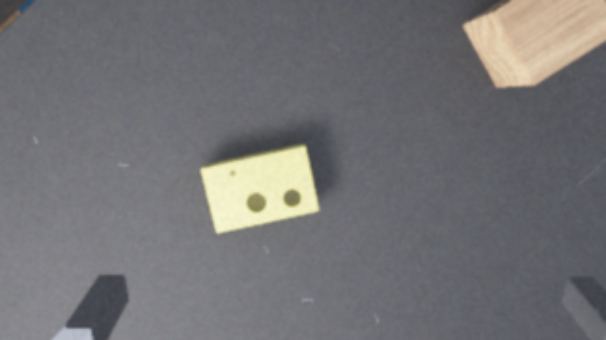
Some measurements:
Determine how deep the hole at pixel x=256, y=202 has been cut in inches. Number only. 0.6
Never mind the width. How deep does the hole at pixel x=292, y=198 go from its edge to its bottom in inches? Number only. 0.6
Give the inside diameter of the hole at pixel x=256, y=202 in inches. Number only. 0.6
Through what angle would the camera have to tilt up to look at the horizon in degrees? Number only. 82
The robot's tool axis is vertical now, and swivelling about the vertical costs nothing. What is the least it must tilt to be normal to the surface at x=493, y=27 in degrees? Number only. 89
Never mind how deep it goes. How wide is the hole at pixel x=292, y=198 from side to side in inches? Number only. 0.6
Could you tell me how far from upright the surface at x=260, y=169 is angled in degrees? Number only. 89
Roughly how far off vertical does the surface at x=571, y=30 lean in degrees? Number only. 90
